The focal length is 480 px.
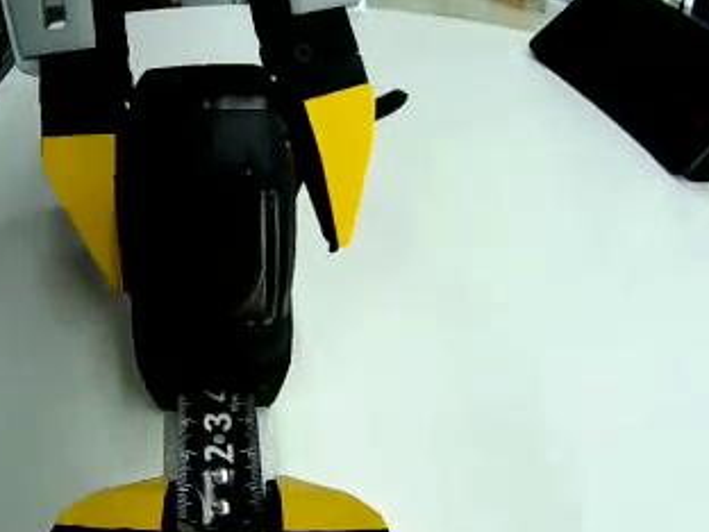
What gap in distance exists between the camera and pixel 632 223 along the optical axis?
26.2 cm

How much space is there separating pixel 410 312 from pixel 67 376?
4.99 inches

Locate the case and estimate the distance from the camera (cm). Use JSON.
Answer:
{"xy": [207, 237], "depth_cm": 10.6}

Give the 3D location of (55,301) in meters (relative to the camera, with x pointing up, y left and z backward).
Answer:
(-0.015, 0.112, -0.158)

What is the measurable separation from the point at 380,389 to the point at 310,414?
26 mm

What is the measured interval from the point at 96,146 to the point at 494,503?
0.516ft

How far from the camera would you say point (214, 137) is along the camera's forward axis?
0.100 m

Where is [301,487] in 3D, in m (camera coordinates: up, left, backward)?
(-0.049, 0.009, -0.099)

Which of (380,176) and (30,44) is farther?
(380,176)

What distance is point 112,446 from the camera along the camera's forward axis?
12.6 cm

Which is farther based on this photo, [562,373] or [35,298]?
[562,373]

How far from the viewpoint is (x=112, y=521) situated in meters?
0.073

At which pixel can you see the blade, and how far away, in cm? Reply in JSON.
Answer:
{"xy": [219, 464], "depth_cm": 11.8}

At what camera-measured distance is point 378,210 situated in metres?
0.224

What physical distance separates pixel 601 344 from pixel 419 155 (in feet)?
0.455

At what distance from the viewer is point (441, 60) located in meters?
0.379

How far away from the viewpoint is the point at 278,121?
4.31 inches

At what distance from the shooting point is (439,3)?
8.941 ft

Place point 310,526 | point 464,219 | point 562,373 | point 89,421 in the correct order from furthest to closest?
1. point 464,219
2. point 562,373
3. point 89,421
4. point 310,526
